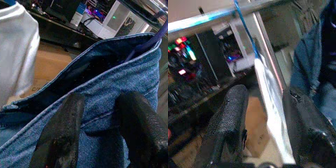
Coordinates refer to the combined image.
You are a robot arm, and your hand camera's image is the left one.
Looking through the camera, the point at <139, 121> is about seven centimetres away.
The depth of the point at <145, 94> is ten centimetres.
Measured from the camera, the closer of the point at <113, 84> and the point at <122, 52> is the point at <113, 84>.
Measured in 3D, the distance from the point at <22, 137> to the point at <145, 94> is nine centimetres.
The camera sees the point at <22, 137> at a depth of ten centimetres.
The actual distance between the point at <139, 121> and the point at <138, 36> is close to eight centimetres.
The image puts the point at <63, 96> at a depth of ten centimetres.
